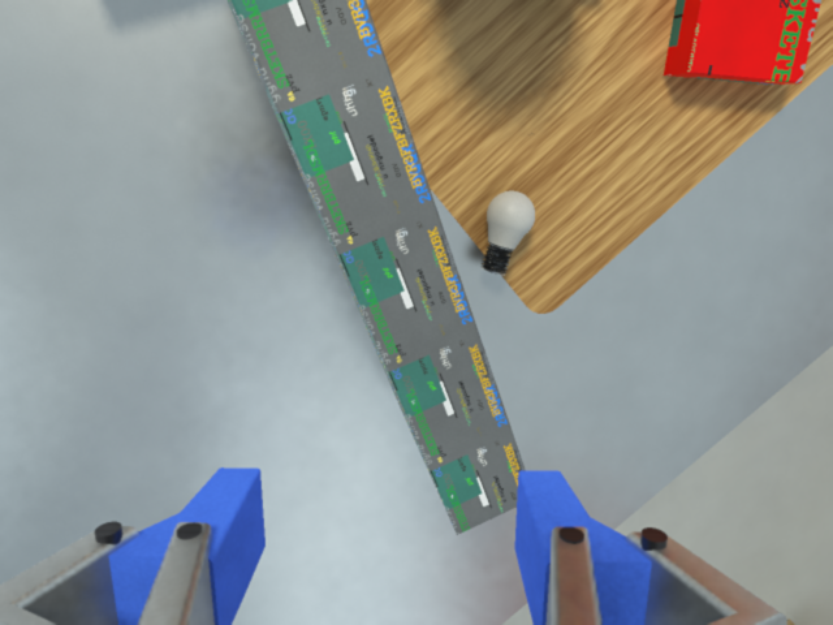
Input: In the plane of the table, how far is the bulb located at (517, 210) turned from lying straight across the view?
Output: 74 deg
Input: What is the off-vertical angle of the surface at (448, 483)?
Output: 90 deg
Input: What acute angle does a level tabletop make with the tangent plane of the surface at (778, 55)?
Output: 0 deg
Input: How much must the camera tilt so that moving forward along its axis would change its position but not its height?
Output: 67 deg
